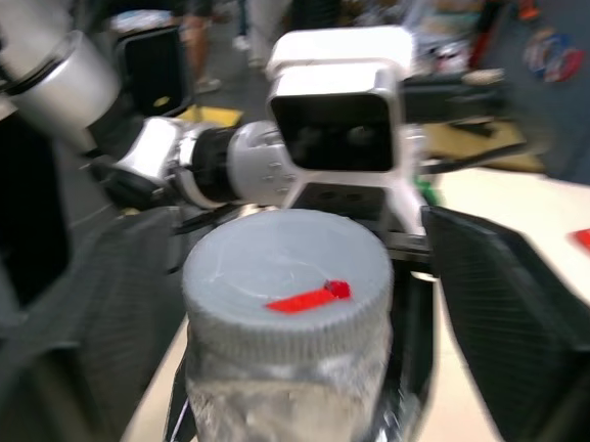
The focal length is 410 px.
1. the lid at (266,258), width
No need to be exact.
~4cm.
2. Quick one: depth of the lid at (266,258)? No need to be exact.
~9cm.
